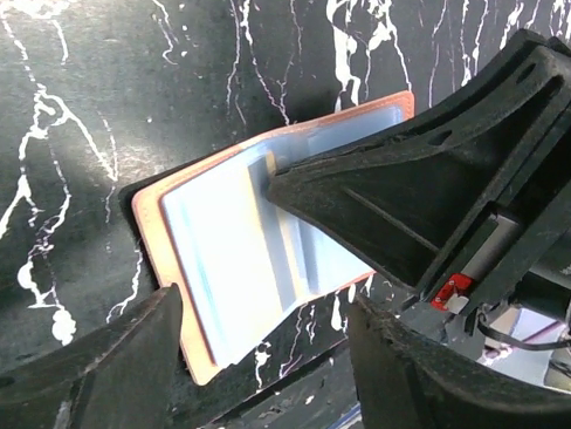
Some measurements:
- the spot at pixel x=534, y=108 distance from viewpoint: 15.2 cm.
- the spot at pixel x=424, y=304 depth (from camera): 38.2 cm.
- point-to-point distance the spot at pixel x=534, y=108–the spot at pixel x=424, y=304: 25.6 cm.
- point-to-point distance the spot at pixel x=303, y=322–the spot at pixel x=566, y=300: 30.4 cm.
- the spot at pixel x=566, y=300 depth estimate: 43.7 cm.
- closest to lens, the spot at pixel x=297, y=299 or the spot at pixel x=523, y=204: The spot at pixel x=523, y=204.
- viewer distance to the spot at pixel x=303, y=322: 27.5 cm.
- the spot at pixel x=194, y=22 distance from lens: 18.0 cm.
